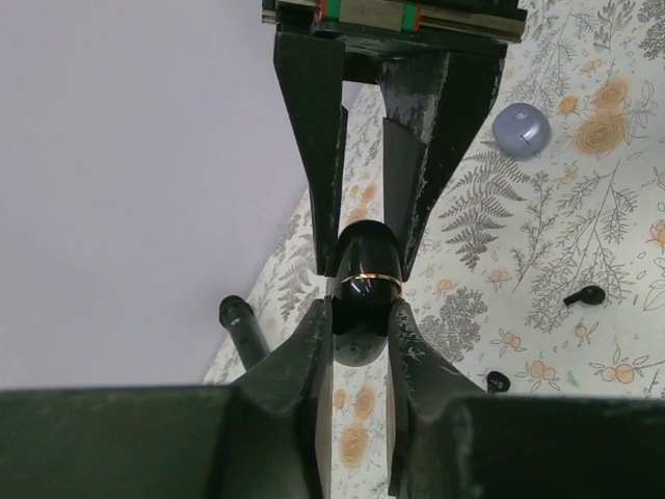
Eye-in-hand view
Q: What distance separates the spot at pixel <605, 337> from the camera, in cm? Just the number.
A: 29.7
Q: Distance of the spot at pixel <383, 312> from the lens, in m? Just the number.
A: 0.134
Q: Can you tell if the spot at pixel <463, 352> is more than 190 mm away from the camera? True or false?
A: True.
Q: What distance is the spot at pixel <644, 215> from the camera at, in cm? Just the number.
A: 31.3
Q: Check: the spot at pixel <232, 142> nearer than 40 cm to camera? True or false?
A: False.
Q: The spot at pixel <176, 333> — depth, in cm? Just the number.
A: 70.7
